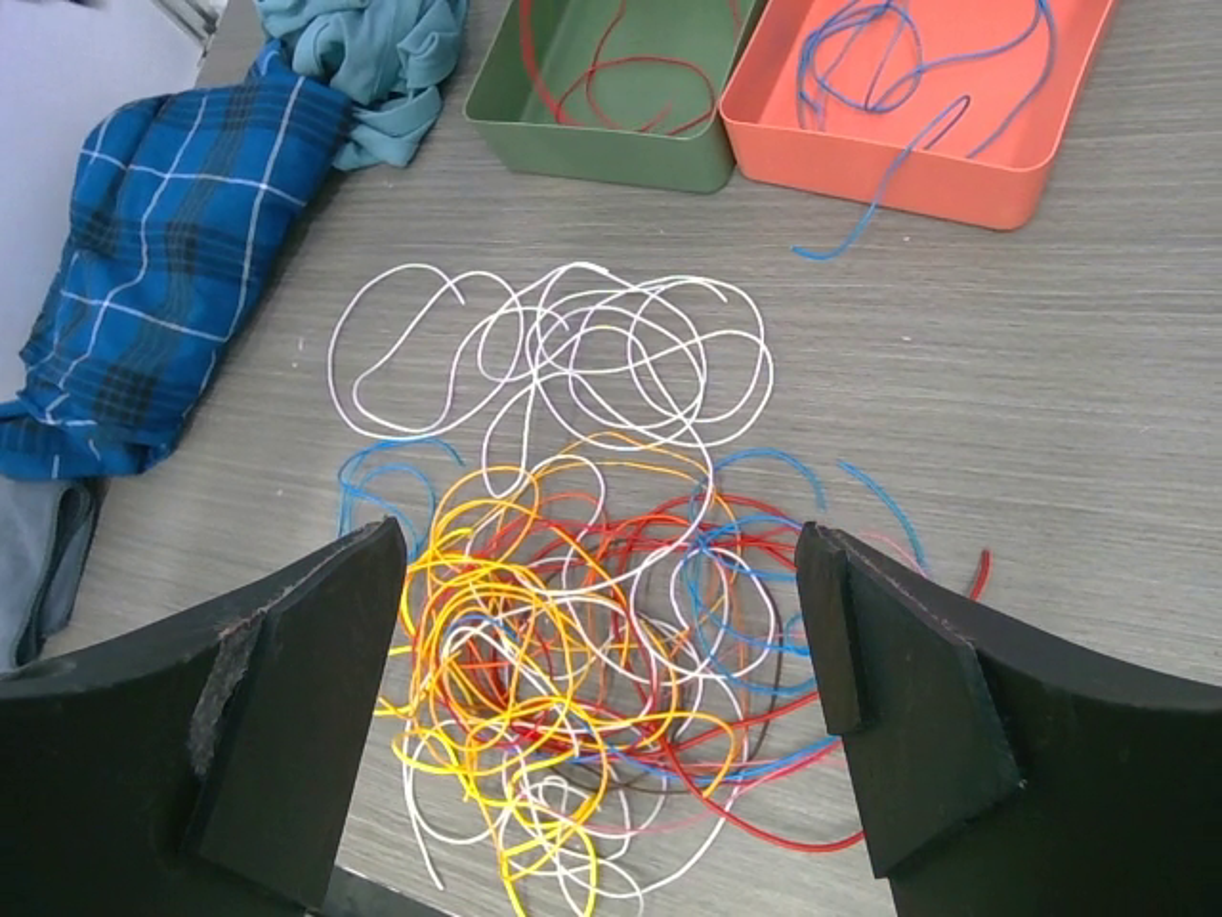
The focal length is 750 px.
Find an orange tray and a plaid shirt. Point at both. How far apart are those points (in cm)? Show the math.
Orange tray: pixel (995, 190), depth ≈ 38.7 cm
Plaid shirt: pixel (193, 186), depth ≈ 57.4 cm
Offset in the image plane ≈ 53.0 cm
Depth offset = 57.4 - 38.7 = 18.7 cm
Straight-line distance = √(offset in the image plane² + depth offset²) = √(53.0² + 18.7²) = 56.2 cm
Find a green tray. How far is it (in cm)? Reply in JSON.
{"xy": [690, 29], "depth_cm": 53.6}
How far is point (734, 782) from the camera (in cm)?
38.4
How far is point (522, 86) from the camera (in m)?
0.56
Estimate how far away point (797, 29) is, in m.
0.49
